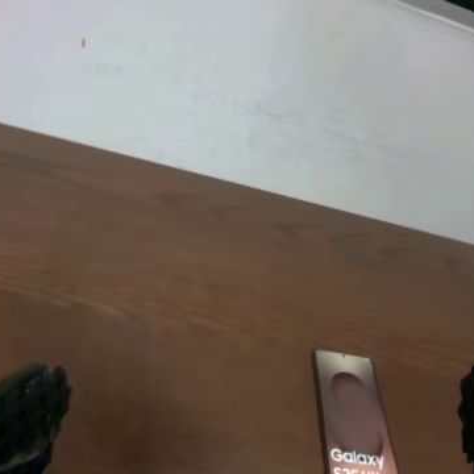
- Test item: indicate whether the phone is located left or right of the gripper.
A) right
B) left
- A
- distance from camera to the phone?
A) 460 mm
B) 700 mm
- A
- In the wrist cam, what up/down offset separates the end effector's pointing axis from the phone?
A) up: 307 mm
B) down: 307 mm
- B
